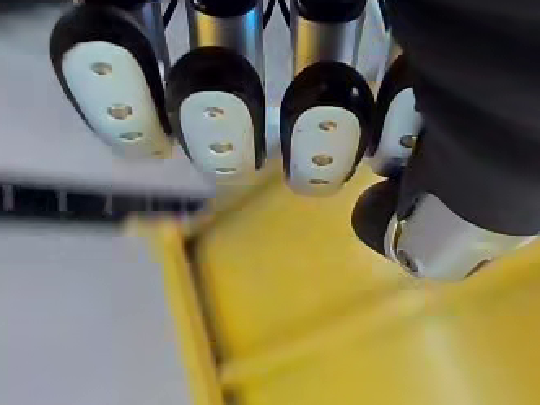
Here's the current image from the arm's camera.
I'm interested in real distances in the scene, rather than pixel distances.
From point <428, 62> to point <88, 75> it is 7 centimeters.
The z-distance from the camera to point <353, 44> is 13 centimeters.
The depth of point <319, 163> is 14 centimeters.
